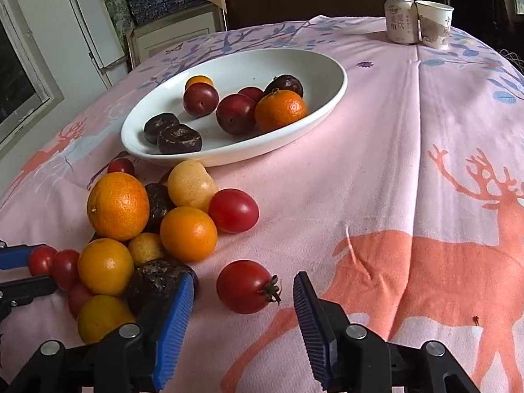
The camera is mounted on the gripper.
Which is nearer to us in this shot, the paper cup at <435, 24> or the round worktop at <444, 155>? the round worktop
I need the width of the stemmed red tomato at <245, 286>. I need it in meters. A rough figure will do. roughly 0.03 m
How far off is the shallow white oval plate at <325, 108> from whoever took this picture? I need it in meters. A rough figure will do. roughly 0.21 m
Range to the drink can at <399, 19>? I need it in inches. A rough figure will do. roughly 14 in
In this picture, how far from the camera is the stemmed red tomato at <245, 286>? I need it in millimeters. roughly 133 mm
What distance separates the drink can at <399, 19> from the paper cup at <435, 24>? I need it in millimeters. roughly 69 mm
